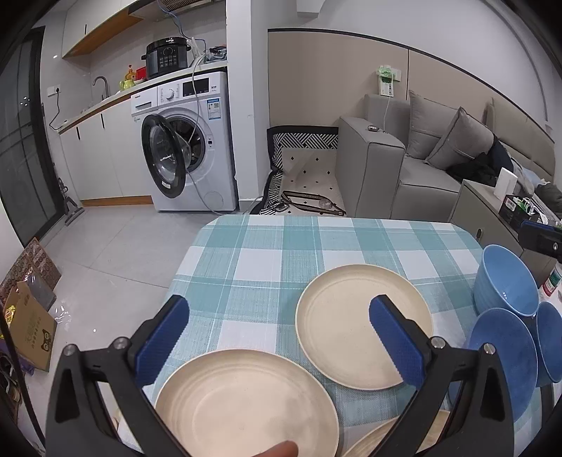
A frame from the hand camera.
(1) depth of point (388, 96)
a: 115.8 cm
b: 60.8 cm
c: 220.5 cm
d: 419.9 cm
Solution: a
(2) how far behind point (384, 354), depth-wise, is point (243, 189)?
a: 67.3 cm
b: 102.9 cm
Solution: b
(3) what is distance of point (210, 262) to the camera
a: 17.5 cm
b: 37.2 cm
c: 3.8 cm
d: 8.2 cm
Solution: b
